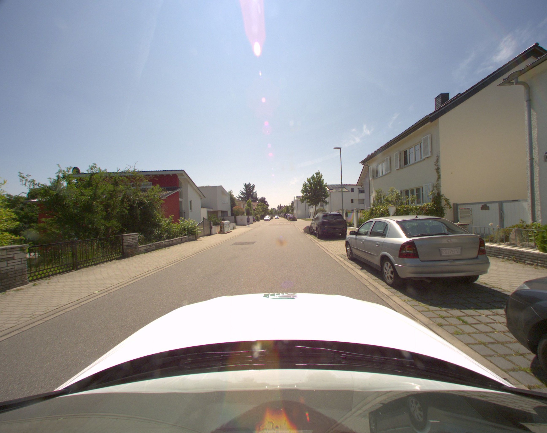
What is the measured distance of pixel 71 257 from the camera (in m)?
6.77

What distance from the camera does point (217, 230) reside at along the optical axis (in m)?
20.3

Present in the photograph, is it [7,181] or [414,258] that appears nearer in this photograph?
[414,258]

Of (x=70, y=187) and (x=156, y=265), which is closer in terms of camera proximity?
(x=156, y=265)

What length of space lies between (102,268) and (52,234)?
161 inches

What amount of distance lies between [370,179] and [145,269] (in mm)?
20150

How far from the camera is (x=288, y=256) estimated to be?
25.2ft

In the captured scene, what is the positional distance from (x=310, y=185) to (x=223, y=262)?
13.0 meters

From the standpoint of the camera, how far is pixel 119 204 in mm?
10104

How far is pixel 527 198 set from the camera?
7.78 meters

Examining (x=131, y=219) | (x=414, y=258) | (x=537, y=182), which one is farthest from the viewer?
(x=131, y=219)

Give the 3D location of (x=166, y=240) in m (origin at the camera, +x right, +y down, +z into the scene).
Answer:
(-6.20, 1.40, 11.44)

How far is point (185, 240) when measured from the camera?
13.4 m

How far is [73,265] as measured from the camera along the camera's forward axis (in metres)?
6.42

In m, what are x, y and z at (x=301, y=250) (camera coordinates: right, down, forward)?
(1.04, 1.54, 9.00)

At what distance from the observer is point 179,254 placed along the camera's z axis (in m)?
9.09

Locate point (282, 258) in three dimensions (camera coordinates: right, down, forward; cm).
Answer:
(21, 157, 755)

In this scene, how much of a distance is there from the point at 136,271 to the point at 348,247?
683cm

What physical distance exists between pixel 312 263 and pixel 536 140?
30.6 feet

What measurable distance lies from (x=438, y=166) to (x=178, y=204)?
22.1m

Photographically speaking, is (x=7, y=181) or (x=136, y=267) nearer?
(x=7, y=181)

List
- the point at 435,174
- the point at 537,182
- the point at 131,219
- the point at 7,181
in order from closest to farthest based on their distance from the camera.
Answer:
the point at 7,181 < the point at 537,182 < the point at 131,219 < the point at 435,174

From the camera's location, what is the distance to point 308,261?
6989 mm
